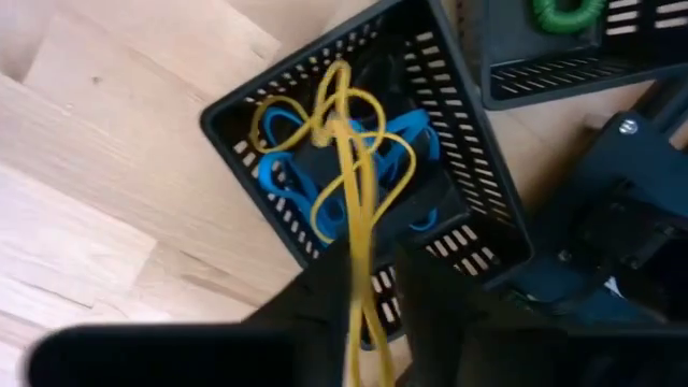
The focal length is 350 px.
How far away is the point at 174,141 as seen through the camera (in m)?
0.199

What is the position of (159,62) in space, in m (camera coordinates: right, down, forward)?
(-0.098, -0.069, 0.186)

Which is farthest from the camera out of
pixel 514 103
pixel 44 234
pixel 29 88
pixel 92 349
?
pixel 44 234

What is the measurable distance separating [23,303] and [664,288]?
0.364 meters

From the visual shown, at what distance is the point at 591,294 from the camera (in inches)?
8.71

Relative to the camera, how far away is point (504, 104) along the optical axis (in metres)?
0.160

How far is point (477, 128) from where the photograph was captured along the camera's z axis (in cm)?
16.5

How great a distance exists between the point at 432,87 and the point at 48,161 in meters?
0.216

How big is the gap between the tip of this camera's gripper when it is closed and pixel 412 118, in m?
0.098

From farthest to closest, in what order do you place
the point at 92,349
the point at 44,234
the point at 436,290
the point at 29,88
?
the point at 44,234, the point at 29,88, the point at 436,290, the point at 92,349

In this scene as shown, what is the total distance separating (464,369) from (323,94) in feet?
0.437

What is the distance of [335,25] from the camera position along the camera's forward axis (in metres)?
0.190

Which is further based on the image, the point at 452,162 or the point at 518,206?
the point at 452,162

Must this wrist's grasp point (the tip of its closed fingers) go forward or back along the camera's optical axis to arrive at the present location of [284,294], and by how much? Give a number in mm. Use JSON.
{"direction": "back", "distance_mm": 42}

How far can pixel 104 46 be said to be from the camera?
0.180 m

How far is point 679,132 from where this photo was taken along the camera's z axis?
229mm

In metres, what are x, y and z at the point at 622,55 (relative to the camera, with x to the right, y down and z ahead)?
(0.155, -0.075, 0.190)

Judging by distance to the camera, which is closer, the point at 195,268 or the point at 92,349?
the point at 92,349

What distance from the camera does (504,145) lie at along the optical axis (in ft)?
0.739

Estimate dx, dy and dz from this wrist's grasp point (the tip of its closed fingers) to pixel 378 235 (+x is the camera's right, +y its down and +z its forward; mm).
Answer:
(11, 8, 100)

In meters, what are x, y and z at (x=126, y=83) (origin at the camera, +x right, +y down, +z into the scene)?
(-0.117, -0.059, 0.187)

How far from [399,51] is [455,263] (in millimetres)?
128

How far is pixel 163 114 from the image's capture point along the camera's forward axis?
194 mm

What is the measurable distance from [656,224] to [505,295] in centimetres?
9.3

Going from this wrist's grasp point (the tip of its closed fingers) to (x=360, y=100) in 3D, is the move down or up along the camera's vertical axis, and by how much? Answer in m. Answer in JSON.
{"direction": "up", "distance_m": 0.063}

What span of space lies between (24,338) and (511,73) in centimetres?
34.7

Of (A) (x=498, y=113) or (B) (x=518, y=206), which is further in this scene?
(A) (x=498, y=113)
